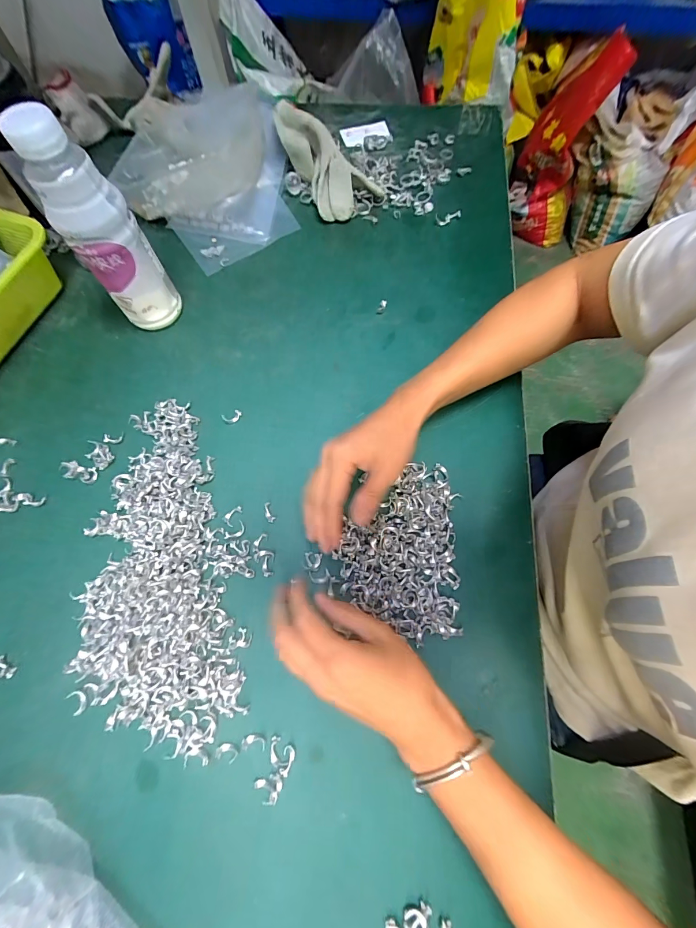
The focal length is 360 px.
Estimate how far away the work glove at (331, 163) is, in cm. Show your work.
Endpoints: (272, 114), (355, 205)
True size ~ 17.1 cm
Size in the image = sqrt((355 - 272)**2 + (205 - 114)**2) = 123 px
Distance from the camera = focal length * true size / size in the image = 360 * 17.1 / 123 = 50.0 cm
